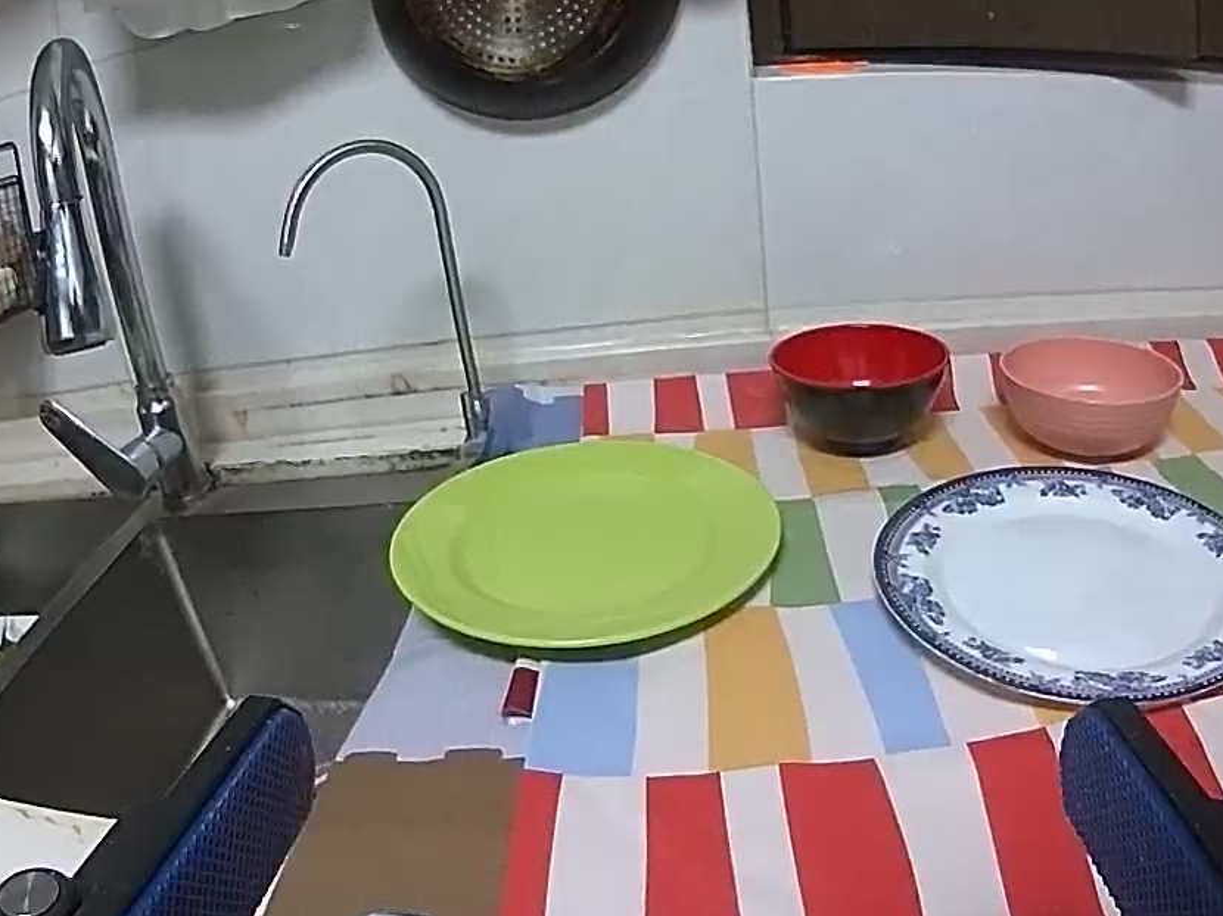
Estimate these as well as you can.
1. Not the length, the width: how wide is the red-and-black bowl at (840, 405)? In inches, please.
Close to 3.7 inches.
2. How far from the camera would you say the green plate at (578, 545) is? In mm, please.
Approximately 481 millimetres.
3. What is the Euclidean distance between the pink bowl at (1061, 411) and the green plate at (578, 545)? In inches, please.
11.4 inches or so.
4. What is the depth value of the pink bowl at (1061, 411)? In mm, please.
Depth: 501 millimetres.
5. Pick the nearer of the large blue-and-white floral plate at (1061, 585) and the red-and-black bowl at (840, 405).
Looks like the large blue-and-white floral plate.
